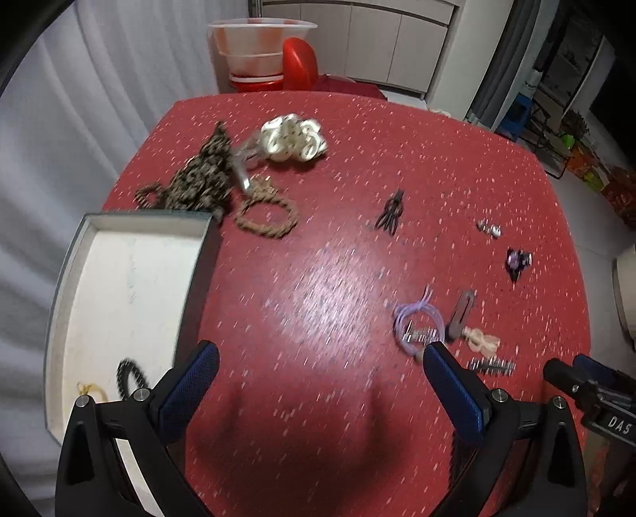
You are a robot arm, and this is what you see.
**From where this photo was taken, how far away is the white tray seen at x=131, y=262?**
I'd estimate 20.8 centimeters.

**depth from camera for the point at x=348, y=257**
The depth is 22.2 centimeters.

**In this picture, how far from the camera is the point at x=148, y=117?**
About 43.2 centimeters from the camera.

